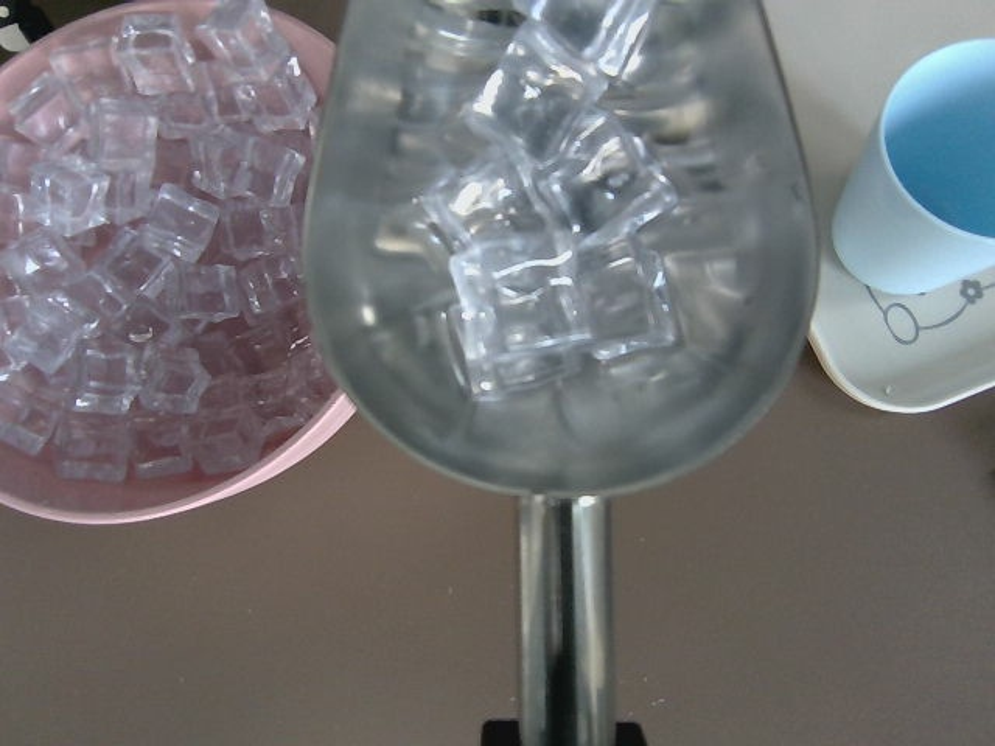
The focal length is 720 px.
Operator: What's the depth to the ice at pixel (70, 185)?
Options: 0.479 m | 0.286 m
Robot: 0.286 m
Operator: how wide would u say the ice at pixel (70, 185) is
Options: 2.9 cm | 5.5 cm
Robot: 2.9 cm
